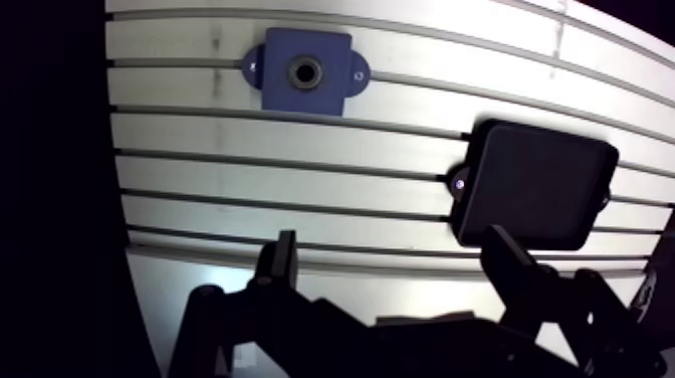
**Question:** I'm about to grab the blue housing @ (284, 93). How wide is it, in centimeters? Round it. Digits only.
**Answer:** 7

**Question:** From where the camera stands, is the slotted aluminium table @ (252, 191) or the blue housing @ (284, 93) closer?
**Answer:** blue housing

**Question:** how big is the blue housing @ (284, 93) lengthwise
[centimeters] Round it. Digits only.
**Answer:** 12

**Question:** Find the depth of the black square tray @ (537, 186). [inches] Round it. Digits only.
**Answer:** 16

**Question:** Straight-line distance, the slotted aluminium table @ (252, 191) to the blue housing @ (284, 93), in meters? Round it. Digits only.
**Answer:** 0.12

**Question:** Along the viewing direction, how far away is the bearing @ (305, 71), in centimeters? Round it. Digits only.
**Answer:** 33

